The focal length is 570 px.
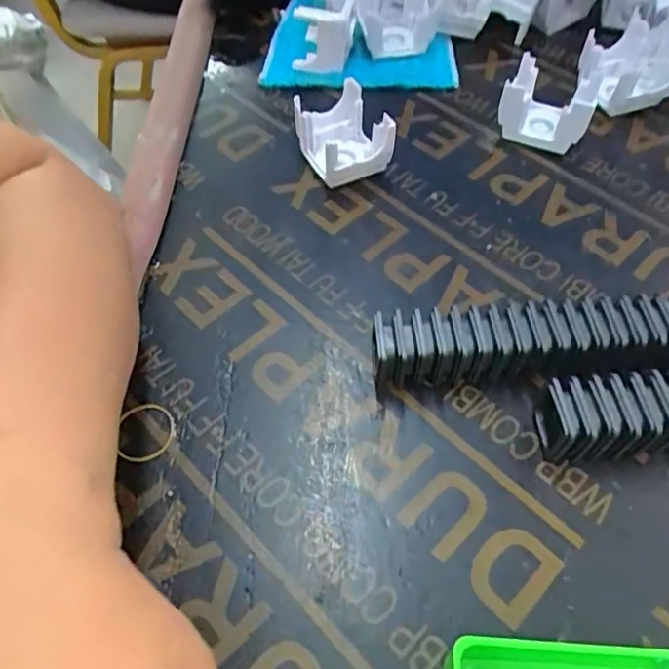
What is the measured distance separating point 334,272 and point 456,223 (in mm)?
83

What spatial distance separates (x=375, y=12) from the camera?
40.7 centimetres

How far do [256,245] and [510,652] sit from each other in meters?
0.244

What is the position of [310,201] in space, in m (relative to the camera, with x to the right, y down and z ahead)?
(-0.015, -0.083, 0.356)

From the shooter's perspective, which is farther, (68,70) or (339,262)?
(68,70)

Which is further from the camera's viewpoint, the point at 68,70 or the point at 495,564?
the point at 68,70

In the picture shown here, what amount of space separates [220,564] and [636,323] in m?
0.219

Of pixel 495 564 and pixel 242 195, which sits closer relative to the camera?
pixel 495 564

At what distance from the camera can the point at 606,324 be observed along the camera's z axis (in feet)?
0.895

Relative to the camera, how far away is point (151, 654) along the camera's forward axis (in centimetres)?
14.7

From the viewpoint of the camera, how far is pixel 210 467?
26.2cm

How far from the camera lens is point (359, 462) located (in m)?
0.262

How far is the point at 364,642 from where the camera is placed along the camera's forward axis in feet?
0.728

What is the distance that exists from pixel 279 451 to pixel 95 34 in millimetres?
1092

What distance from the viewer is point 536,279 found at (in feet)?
1.066

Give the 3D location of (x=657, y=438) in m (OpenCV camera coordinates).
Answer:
(0.138, 0.044, 0.243)

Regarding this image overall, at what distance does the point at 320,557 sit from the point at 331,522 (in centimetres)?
1.5

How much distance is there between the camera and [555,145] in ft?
1.239

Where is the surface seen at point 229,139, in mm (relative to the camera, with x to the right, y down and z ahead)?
(-72, -134, 395)

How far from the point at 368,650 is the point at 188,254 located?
22.8 cm

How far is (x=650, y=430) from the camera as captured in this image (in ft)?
0.788

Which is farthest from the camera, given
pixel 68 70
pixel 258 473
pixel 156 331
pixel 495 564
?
pixel 68 70

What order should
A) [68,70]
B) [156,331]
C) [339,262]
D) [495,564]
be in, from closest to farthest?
1. [495,564]
2. [156,331]
3. [339,262]
4. [68,70]
